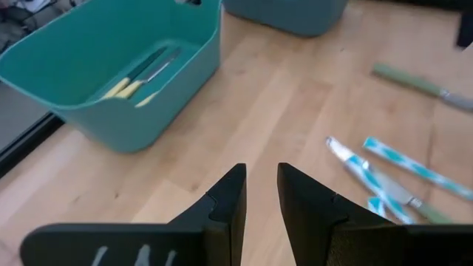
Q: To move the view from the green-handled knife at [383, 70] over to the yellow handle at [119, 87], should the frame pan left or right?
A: left
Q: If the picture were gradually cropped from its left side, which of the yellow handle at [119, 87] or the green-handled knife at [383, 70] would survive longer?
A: the green-handled knife
